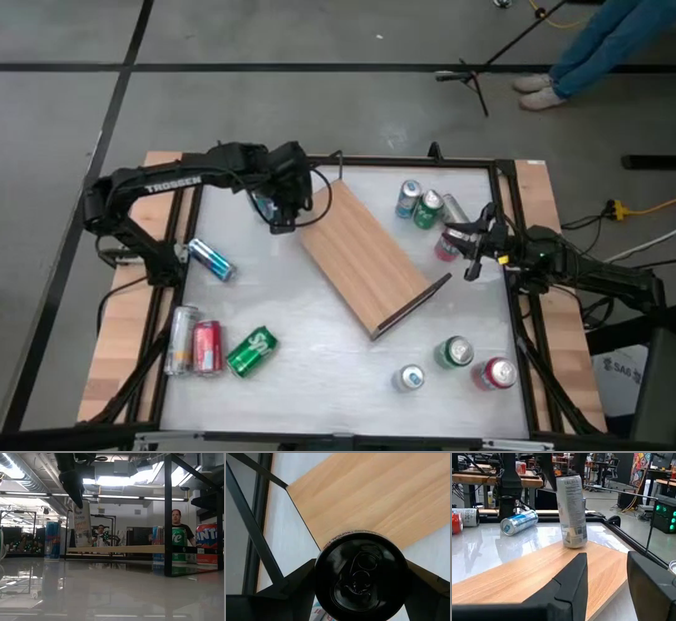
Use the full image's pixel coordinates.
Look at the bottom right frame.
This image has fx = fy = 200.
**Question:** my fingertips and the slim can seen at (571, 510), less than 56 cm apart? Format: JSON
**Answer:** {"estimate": true}

